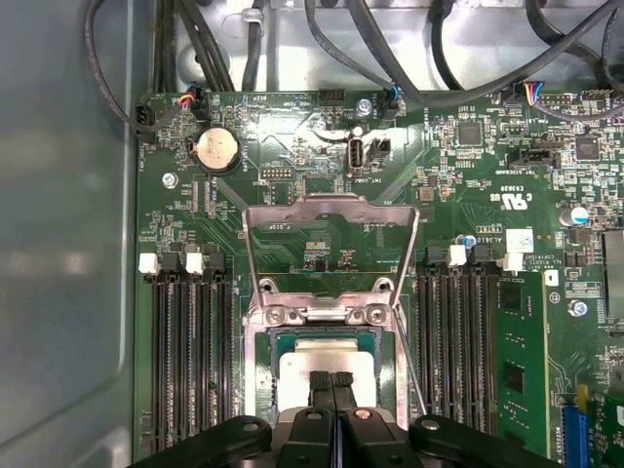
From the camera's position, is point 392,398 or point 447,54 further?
point 447,54

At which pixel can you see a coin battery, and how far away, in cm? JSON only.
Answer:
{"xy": [216, 148], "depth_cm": 18.2}

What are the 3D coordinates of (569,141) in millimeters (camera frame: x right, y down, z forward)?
(128, -48, 188)

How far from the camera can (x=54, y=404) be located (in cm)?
12.9

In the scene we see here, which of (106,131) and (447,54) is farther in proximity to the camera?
(447,54)

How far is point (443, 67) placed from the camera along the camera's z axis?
0.645 feet

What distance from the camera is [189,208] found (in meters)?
0.186

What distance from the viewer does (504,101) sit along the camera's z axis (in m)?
0.189

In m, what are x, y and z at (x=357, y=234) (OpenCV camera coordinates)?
(0.023, -0.002, 0.185)

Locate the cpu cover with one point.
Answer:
(331, 207)

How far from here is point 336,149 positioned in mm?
188

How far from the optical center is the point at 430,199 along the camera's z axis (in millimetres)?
186

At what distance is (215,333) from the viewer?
180mm

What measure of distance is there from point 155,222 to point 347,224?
0.302 feet

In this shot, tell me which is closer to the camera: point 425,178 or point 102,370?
point 102,370

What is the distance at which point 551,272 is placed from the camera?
18.4 cm

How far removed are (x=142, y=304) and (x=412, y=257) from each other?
0.421ft

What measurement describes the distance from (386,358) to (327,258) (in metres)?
0.054

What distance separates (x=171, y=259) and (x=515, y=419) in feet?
0.533
